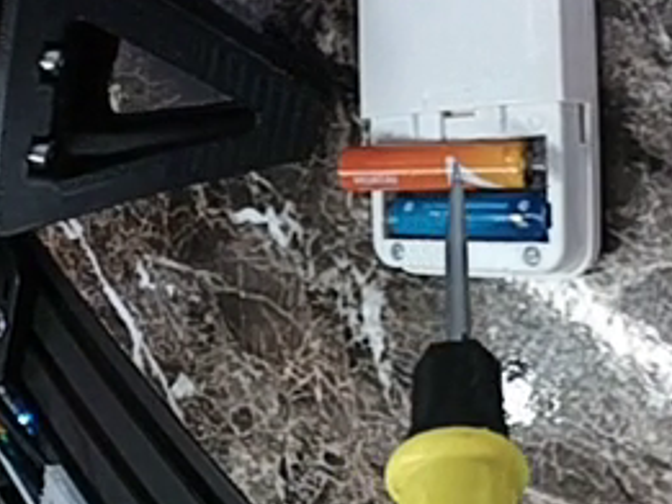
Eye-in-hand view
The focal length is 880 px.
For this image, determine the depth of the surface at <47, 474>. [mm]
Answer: 362mm.
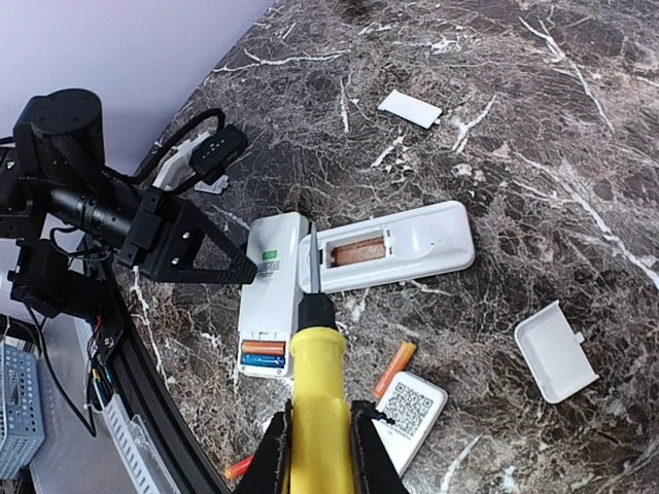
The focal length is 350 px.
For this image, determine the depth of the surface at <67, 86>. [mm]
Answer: 427mm.
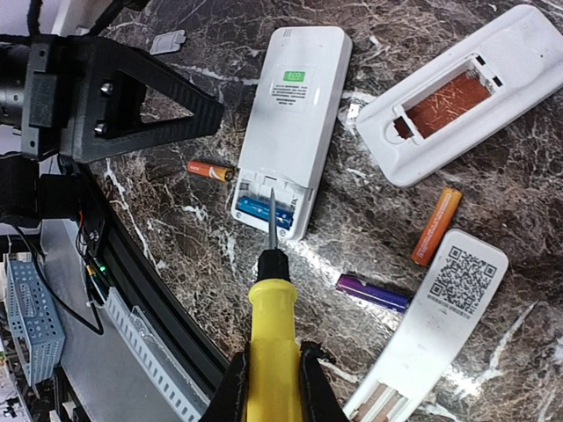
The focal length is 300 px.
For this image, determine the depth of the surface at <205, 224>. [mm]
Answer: 237mm.
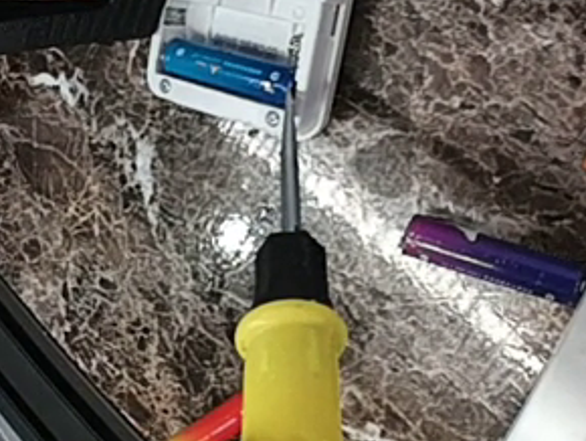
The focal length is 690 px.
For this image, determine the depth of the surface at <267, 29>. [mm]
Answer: 164mm.
